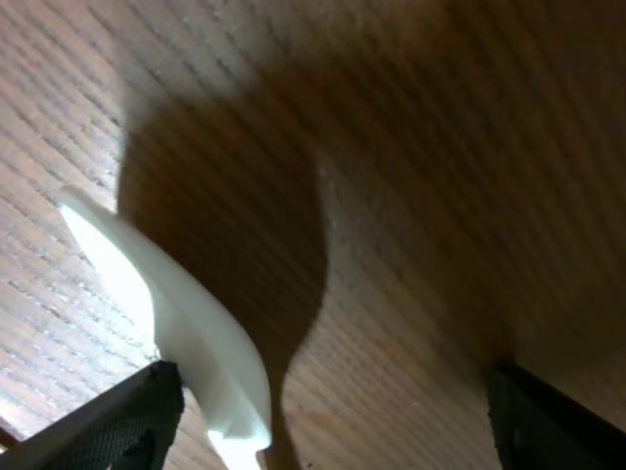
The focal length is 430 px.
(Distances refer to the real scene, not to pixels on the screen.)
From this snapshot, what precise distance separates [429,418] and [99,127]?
0.10m

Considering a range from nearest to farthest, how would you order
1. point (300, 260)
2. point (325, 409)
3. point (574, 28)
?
point (574, 28) < point (300, 260) < point (325, 409)

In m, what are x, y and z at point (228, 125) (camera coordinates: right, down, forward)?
(-0.014, -0.018, 0.069)

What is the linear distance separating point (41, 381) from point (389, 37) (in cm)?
10.8

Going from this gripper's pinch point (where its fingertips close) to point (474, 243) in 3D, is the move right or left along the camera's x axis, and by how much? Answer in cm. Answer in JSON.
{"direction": "right", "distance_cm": 2.7}

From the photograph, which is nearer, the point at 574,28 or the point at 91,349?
the point at 574,28

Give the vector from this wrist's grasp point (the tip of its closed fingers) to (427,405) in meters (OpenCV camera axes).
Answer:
(0.025, 0.007, 0.006)

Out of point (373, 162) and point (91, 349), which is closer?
point (373, 162)

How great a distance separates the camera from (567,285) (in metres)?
0.08

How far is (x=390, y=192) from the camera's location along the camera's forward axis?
0.241 ft

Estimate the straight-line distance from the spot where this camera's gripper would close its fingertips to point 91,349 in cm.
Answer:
5.3

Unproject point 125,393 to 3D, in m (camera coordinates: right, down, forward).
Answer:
(-0.033, 0.028, 0.076)

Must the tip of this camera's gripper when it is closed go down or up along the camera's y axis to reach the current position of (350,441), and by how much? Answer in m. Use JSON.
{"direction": "down", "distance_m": 0.020}

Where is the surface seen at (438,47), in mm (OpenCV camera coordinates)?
(19, -28, 62)

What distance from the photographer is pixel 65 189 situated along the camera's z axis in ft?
0.25

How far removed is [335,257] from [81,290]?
52mm

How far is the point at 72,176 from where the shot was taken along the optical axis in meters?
0.07

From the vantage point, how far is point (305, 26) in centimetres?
6.1

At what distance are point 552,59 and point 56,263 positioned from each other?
0.10 m

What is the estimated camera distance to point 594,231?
7.5cm

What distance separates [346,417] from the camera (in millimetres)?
105

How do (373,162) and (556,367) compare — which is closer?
(373,162)

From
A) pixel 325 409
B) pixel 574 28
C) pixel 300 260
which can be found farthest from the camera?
pixel 325 409

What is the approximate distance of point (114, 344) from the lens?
0.312 feet

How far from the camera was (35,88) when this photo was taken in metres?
0.07

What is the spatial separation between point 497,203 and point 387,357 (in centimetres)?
4.2
